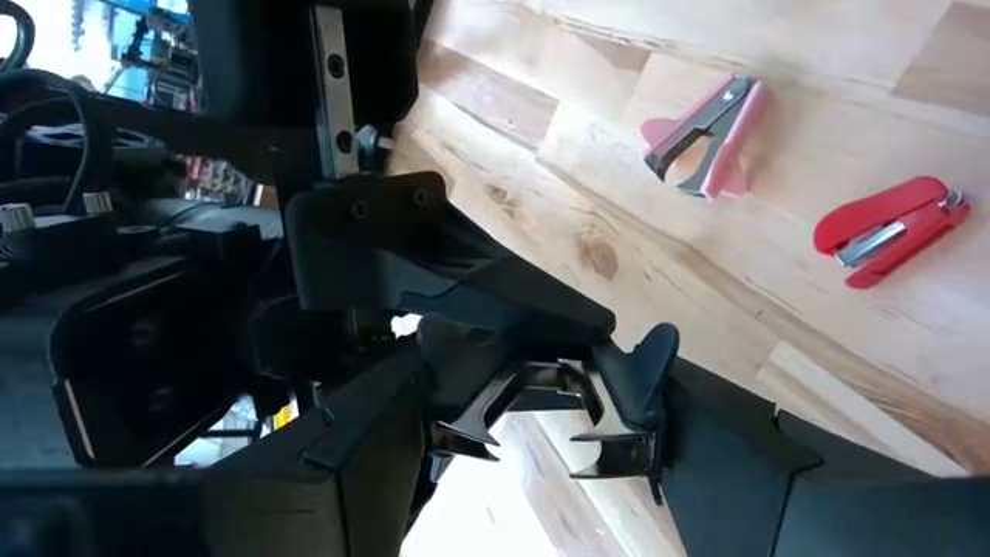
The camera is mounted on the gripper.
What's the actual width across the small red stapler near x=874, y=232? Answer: 2.3 cm
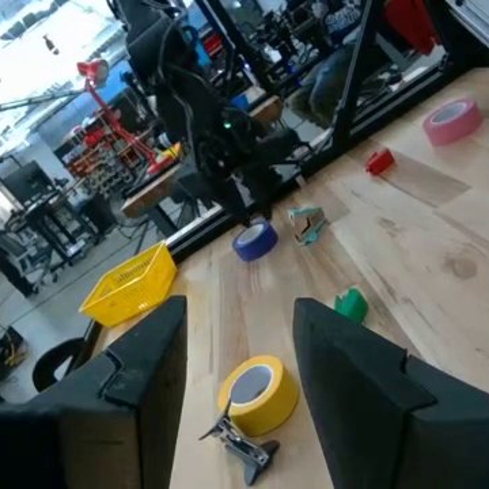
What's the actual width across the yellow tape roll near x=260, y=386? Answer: 5.5 cm
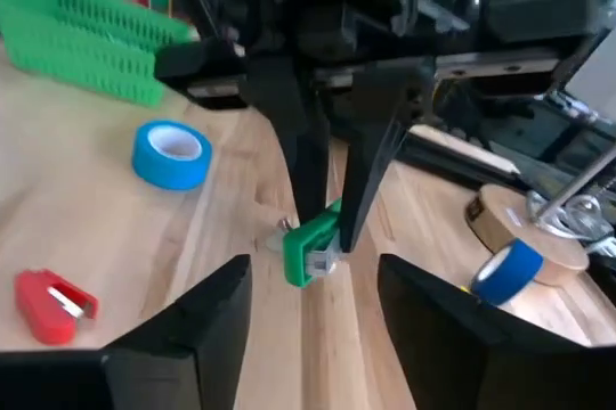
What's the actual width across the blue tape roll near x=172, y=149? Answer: 5.9 cm
